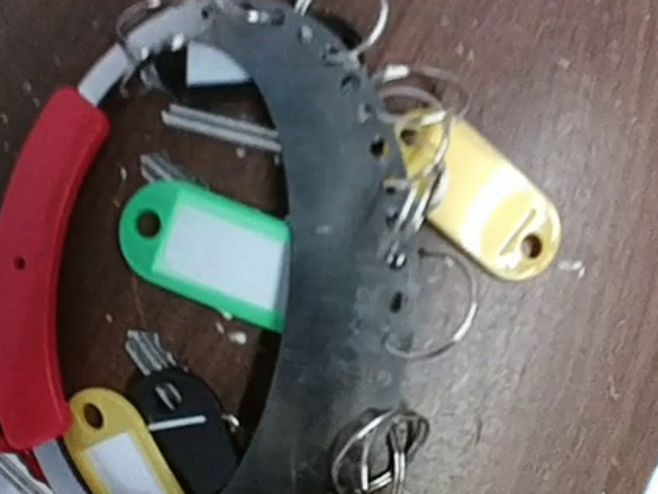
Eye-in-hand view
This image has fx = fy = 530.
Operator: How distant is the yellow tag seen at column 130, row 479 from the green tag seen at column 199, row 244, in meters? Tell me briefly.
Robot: Just about 0.05 meters.
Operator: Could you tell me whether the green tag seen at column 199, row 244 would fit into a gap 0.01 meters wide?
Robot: no
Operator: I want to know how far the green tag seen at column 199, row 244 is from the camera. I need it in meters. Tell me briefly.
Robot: About 0.11 meters from the camera.
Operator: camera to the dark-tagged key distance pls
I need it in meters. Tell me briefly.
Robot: Looks like 0.10 meters.
